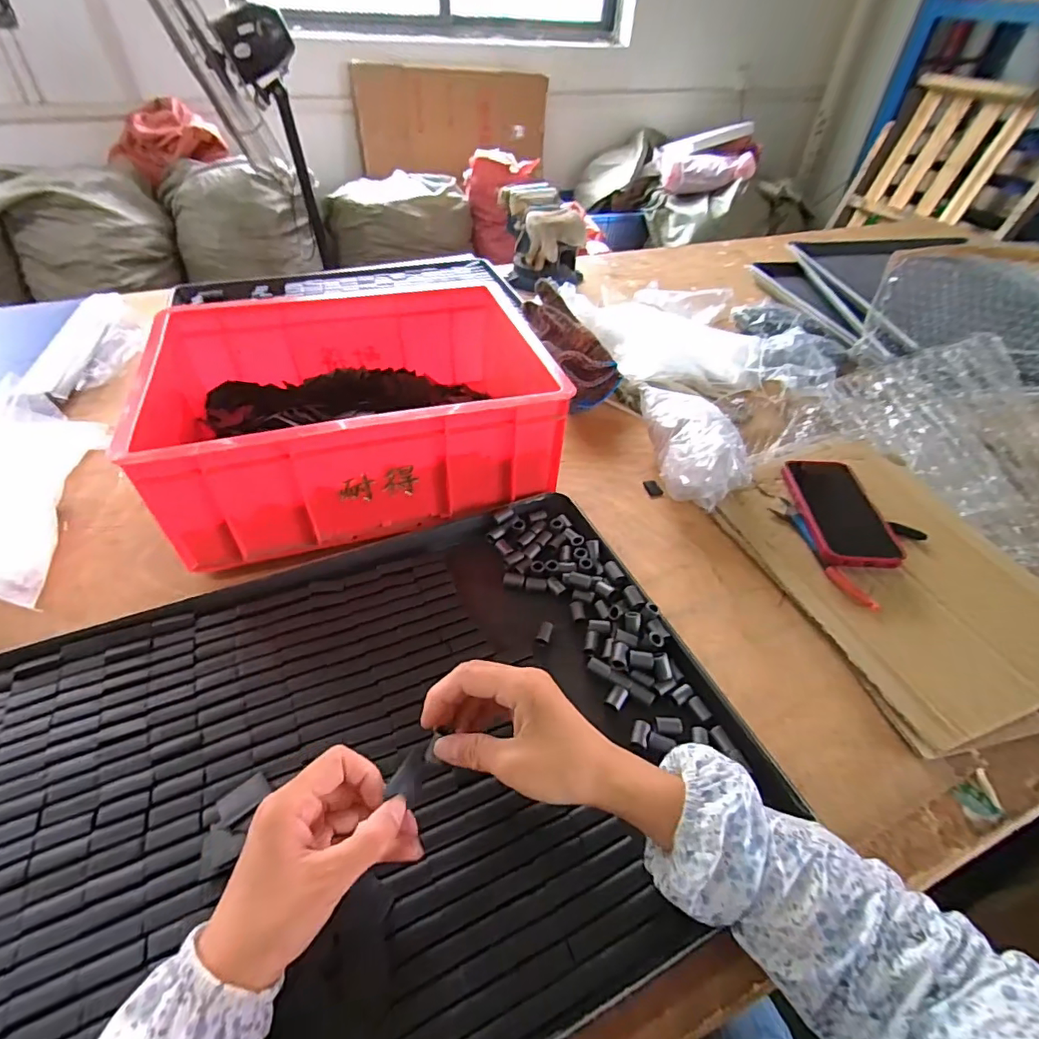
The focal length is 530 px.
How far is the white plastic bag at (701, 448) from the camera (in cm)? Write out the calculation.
Opposite edges: (676, 391), (709, 511)
Physical size ≈ 15.3 cm
Apparent size = √((709 − 676)² + (511 − 391)²) = 124 px
Depth = focal length × physical size / apparent size = 530 × 15.3 / 124 = 65.4 cm
